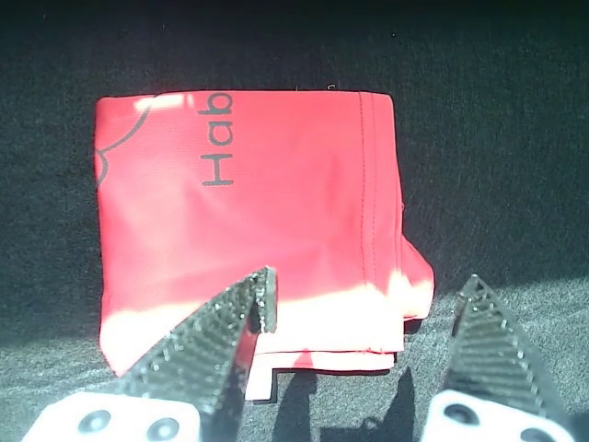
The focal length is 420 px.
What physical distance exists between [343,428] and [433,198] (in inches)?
5.79

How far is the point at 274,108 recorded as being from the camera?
211mm

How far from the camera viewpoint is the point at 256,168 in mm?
210

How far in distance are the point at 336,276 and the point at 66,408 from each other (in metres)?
0.148

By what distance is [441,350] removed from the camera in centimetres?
25.6

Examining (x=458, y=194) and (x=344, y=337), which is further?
(x=458, y=194)

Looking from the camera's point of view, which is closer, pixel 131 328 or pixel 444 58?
pixel 131 328

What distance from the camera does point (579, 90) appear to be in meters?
0.288

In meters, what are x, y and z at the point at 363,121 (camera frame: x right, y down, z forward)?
(0.037, -0.048, 0.213)

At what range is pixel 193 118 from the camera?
207 millimetres

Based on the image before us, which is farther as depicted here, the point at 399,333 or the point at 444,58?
the point at 444,58

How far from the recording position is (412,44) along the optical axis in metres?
0.266

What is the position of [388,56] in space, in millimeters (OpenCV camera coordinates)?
(62, -100, 263)

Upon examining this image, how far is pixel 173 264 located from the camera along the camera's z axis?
199mm

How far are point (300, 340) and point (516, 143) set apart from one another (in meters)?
0.192

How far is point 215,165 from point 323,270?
0.075 m

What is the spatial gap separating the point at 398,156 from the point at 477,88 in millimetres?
72

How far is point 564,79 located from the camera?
0.286m

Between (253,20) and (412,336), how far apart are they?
0.692ft

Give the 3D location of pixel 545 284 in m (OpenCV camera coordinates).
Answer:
(0.165, 0.044, 0.271)

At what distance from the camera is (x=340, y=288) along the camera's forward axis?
0.208 meters
